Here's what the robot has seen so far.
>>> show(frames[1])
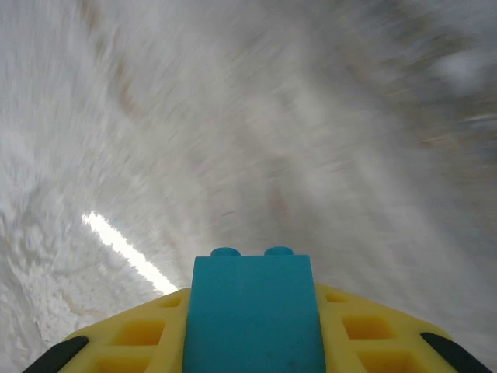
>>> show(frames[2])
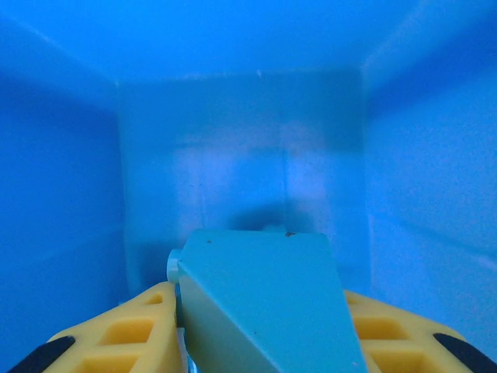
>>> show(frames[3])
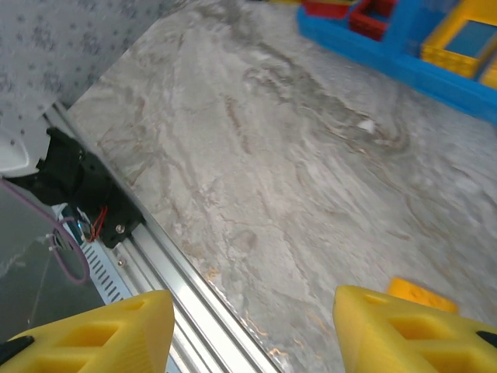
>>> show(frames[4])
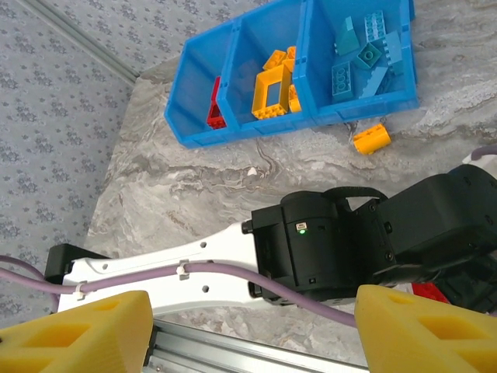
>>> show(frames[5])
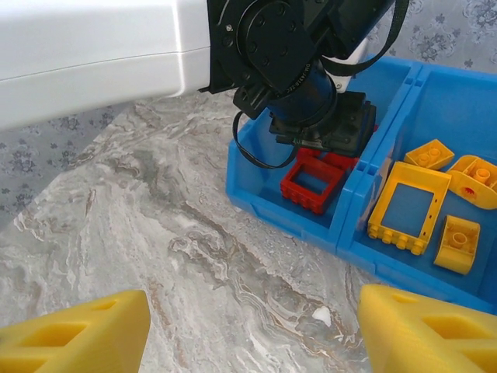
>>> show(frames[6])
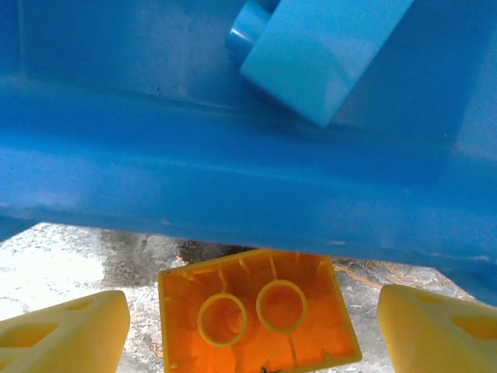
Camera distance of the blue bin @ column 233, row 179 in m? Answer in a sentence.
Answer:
From the lens, the blue bin @ column 233, row 179 is about 0.039 metres away.
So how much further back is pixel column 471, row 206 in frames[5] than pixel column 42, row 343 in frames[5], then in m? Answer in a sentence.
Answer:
Pixel column 471, row 206 in frames[5] is more remote from the camera than pixel column 42, row 343 in frames[5] by 0.290 metres.
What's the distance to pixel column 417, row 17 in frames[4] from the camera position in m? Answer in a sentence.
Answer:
Pixel column 417, row 17 in frames[4] is at a depth of 0.513 metres.
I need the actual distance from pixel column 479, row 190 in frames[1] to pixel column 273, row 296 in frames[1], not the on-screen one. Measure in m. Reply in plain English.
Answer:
Straight-line distance, pixel column 479, row 190 in frames[1] to pixel column 273, row 296 in frames[1]: 0.130 metres.
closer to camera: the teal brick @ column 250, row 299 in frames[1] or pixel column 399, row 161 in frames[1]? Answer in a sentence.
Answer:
Of pixel column 399, row 161 in frames[1] and the teal brick @ column 250, row 299 in frames[1], the one nearer the lens is the teal brick @ column 250, row 299 in frames[1].
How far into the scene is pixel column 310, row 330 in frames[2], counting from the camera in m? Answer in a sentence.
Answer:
In camera coordinates, pixel column 310, row 330 in frames[2] has a depth of 0.059 metres.
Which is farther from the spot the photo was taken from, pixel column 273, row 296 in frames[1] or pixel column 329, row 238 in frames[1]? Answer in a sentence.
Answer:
Given pixel column 273, row 296 in frames[1] and pixel column 329, row 238 in frames[1], the farther one from the lens is pixel column 329, row 238 in frames[1].
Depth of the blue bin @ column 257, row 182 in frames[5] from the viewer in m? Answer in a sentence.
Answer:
The image puts the blue bin @ column 257, row 182 in frames[5] at a depth of 0.423 metres.
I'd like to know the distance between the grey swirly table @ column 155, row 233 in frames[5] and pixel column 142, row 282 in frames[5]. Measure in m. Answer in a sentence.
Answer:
The distance from the grey swirly table @ column 155, row 233 in frames[5] to pixel column 142, row 282 in frames[5] is 0.072 metres.
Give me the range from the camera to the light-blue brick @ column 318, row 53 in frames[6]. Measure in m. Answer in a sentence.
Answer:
The light-blue brick @ column 318, row 53 in frames[6] is at a depth of 0.053 metres.
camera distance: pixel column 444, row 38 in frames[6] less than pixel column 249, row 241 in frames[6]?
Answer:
Nope.
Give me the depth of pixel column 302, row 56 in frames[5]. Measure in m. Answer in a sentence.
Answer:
Pixel column 302, row 56 in frames[5] has a depth from the camera of 0.187 metres.
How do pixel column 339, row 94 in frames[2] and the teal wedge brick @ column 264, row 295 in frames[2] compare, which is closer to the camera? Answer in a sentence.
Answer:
Looking at pixel column 339, row 94 in frames[2] and the teal wedge brick @ column 264, row 295 in frames[2], the camera sits closer to the teal wedge brick @ column 264, row 295 in frames[2].
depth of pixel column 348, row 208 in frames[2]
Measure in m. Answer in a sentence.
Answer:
Judging by eye, pixel column 348, row 208 in frames[2] is 0.144 metres from the camera.
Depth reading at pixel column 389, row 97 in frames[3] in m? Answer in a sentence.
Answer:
From where the picture was taken, pixel column 389, row 97 in frames[3] is about 0.400 metres away.
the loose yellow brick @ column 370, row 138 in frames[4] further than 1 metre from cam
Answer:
Nope.
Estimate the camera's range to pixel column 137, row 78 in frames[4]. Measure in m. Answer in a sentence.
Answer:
Pixel column 137, row 78 in frames[4] sits 1.047 metres from the camera.
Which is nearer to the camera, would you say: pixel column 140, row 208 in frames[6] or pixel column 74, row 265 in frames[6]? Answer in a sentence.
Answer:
Checking pixel column 140, row 208 in frames[6] against pixel column 74, row 265 in frames[6], the one with less depth is pixel column 140, row 208 in frames[6].
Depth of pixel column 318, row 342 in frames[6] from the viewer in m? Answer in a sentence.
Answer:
The estimated depth of pixel column 318, row 342 in frames[6] from the camera is 0.074 metres.
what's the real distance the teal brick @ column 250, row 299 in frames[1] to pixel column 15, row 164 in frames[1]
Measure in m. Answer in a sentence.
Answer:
Measured in 3D, the distance from the teal brick @ column 250, row 299 in frames[1] to pixel column 15, row 164 in frames[1] is 0.149 metres.
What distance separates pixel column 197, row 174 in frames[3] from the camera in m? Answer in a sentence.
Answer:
Pixel column 197, row 174 in frames[3] appears at a camera distance of 0.459 metres.
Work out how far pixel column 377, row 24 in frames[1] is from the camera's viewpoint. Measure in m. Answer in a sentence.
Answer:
From where the picture was taken, pixel column 377, row 24 in frames[1] is about 0.150 metres away.
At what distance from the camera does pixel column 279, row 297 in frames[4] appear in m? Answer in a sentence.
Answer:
Pixel column 279, row 297 in frames[4] appears at a camera distance of 0.204 metres.
